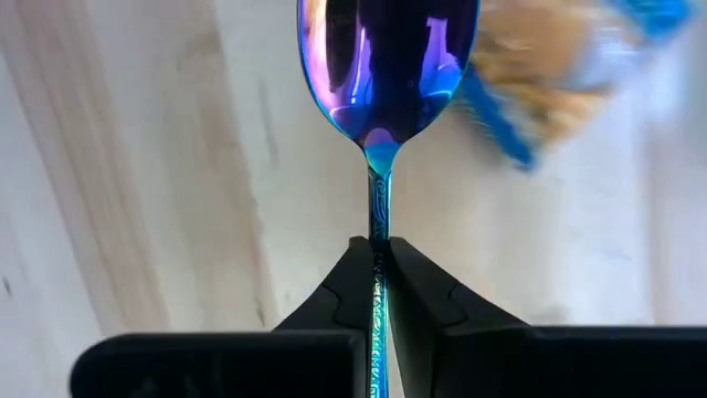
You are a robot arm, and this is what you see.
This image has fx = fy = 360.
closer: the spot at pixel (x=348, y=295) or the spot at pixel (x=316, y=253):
spot at pixel (x=348, y=295)
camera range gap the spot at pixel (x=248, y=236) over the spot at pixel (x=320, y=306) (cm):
8.4
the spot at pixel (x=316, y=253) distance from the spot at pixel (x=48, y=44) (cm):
12.7
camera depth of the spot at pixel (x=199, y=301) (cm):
15.0
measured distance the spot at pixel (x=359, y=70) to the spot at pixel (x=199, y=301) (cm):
11.7
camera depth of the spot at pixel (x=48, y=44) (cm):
13.1
